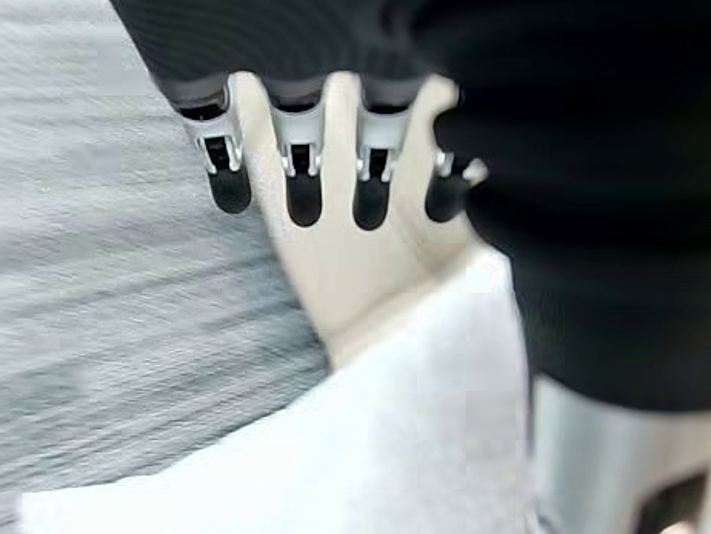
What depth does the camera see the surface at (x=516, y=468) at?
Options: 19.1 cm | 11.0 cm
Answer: 19.1 cm
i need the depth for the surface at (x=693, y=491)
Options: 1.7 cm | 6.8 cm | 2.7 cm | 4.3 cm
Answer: 6.8 cm
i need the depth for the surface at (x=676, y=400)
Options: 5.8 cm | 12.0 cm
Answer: 5.8 cm
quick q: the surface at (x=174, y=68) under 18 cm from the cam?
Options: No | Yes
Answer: Yes
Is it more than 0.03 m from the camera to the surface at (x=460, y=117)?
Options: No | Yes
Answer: Yes
